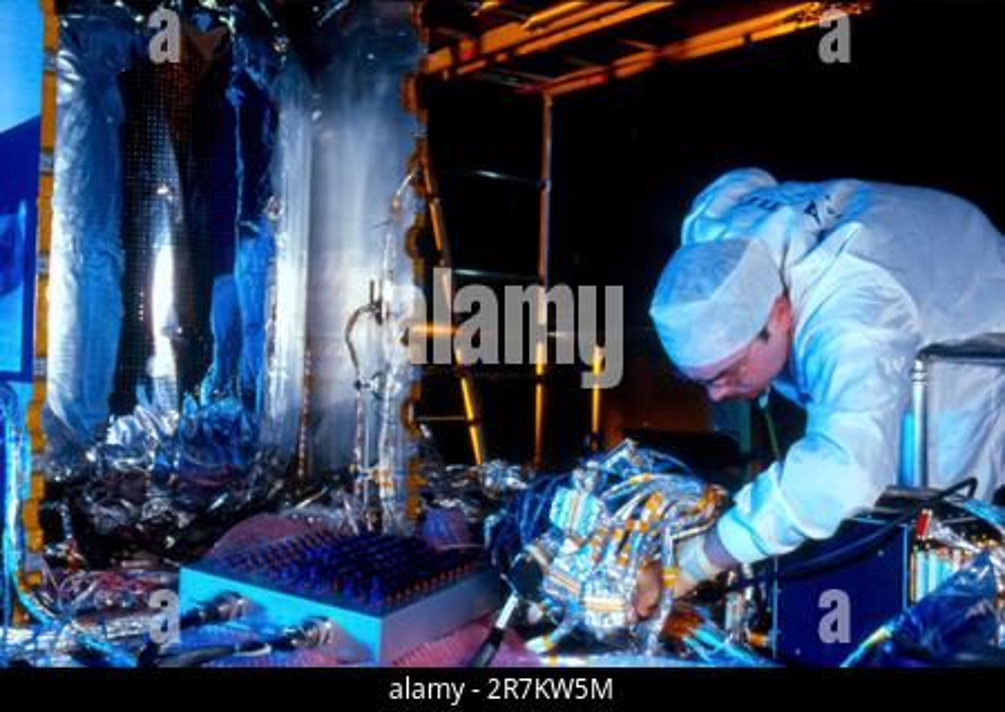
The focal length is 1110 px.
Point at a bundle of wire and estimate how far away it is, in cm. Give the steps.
Location: (608, 541)
Edge pixels: (530, 646), (680, 463)
Apparent size = √((680 − 530)² + (646 − 463)²) = 237 px
Physical size ≈ 37.2 cm
Distance = focal length × physical size / apparent size = 1110 × 37.2 / 237 = 174.2 cm
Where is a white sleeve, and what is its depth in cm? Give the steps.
Location: (834, 429)
Edge pixels: (760, 559), (898, 295)
Apparent size = √((898 − 760)² + (559 − 295)²) = 298 px
Physical size ≈ 47.2 cm
Distance = focal length × physical size / apparent size = 1110 × 47.2 / 298 = 175.8 cm
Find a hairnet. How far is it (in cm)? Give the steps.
Location: (713, 300)
Edge pixels: (666, 351), (764, 246)
Apparent size = √((764 − 666)² + (351 − 246)²) = 144 px
Physical size ≈ 25.8 cm
Distance = focal length × physical size / apparent size = 1110 × 25.8 / 144 = 198.9 cm
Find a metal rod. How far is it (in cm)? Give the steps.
Location: (543, 282)
Edge pixels: (539, 465), (548, 99)
Apparent size = √((548 − 539)² + (465 − 99)²) = 366 px
Physical size ≈ 150.5 cm
Distance = focal length × physical size / apparent size = 1110 × 150.5 / 366 = 456.4 cm
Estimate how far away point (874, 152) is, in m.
3.700
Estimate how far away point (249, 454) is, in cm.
269.1
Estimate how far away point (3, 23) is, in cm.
199.7
